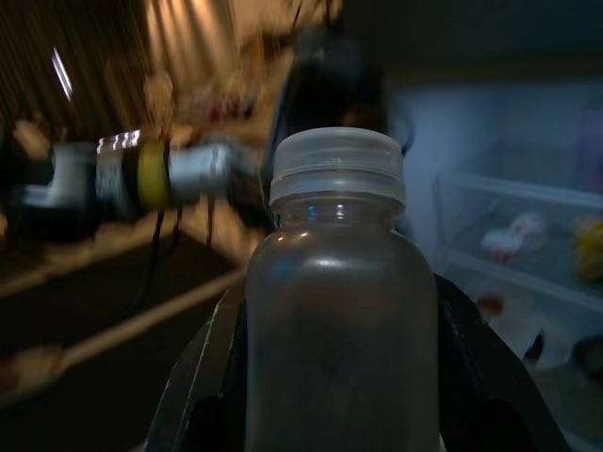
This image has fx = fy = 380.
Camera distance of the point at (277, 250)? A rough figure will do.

It's 8 centimetres away.

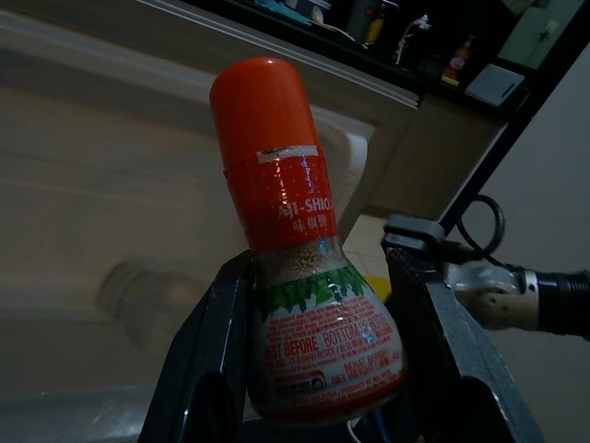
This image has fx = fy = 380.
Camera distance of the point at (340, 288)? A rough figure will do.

It's 8 centimetres away.

